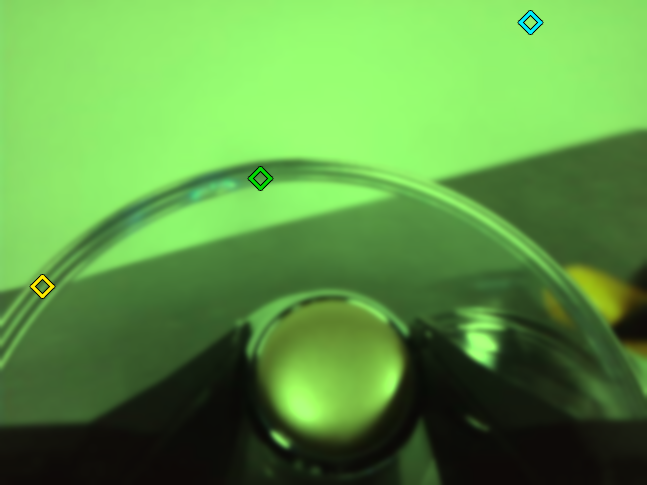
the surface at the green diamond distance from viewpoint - 20 cm
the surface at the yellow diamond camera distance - 16 cm
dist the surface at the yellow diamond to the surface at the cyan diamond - 85 cm
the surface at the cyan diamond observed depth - 78 cm
